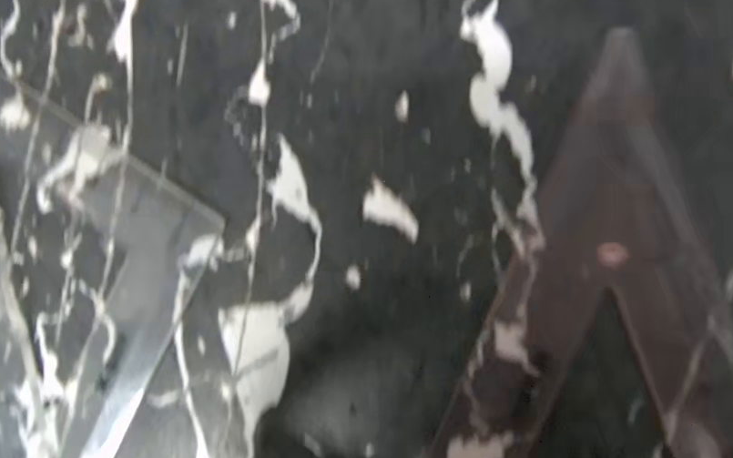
(1) What's the distance to the spot at pixel 28,391 from the camera position?
a) 131 millimetres
b) 254 millimetres
Solution: a)
(2) From where this photo was taken, how far away is the spot at pixel 139,200?
a) 240 millimetres
b) 120 millimetres
c) 339 millimetres
d) 170 millimetres
Solution: b)
(3) Report the point-to-point distance between the spot at pixel 139,200 and the spot at pixel 4,328.
a) 40 millimetres
b) 88 millimetres
Solution: a)
